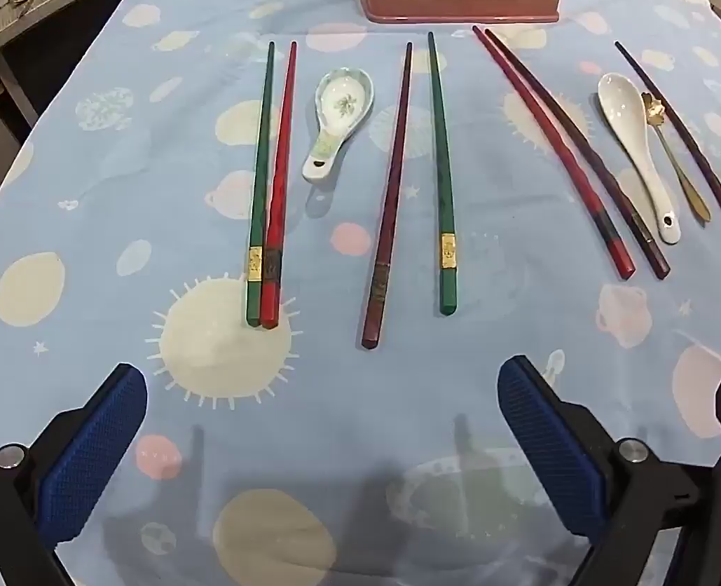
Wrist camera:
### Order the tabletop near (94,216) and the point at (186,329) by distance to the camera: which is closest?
The point at (186,329).

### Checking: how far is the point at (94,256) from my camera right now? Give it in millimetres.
Approximately 214 millimeters.

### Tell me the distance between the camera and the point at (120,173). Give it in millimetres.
Approximately 242 millimeters.

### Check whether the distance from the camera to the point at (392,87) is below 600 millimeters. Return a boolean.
True

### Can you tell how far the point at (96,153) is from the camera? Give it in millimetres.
Approximately 251 millimeters.

